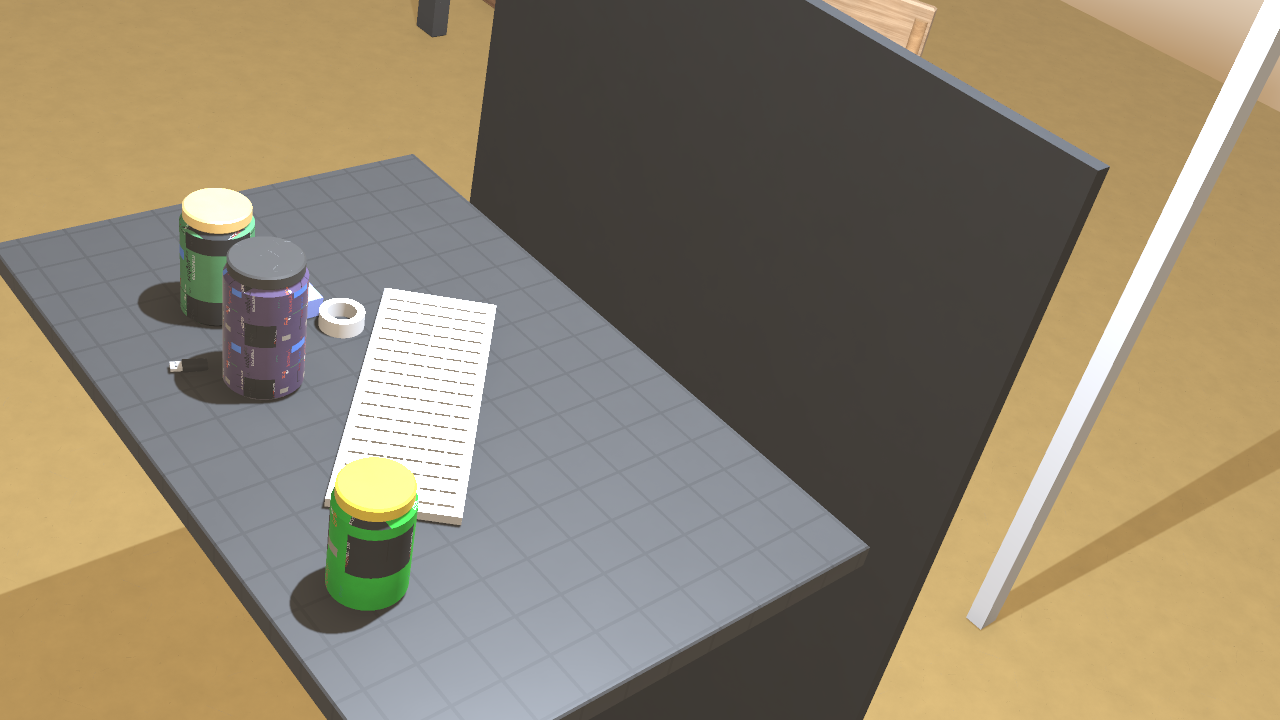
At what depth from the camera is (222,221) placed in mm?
1391

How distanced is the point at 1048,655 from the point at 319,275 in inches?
64.22

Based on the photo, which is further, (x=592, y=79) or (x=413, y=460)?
(x=592, y=79)

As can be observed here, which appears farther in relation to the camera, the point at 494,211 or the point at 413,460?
the point at 494,211

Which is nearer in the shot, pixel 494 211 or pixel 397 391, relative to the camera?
pixel 397 391

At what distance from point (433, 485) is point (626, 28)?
63.1cm

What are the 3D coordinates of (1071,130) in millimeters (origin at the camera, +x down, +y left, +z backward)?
(-768, -1444, -4527)

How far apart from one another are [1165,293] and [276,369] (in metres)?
3.009

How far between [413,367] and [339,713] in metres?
0.445

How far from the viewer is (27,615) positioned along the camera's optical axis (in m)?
2.183

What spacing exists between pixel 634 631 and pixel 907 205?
1.670ft

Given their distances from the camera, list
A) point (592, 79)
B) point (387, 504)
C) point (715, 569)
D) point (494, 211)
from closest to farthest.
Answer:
1. point (387, 504)
2. point (715, 569)
3. point (592, 79)
4. point (494, 211)

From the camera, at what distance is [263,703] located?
7.000ft

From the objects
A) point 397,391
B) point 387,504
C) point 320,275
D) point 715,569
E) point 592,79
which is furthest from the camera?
point 592,79

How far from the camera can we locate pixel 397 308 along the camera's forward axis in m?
1.528

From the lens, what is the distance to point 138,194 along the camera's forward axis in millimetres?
3197

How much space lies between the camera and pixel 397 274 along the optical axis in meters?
1.611

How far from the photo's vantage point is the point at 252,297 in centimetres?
130.5

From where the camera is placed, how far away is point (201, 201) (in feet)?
4.637

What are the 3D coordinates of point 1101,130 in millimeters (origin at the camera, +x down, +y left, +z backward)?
(-776, -1561, -4574)

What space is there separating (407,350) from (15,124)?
2341 millimetres

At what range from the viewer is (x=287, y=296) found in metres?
1.316

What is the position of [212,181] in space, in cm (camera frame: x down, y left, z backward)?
(-43.6, 104.3, -330.1)
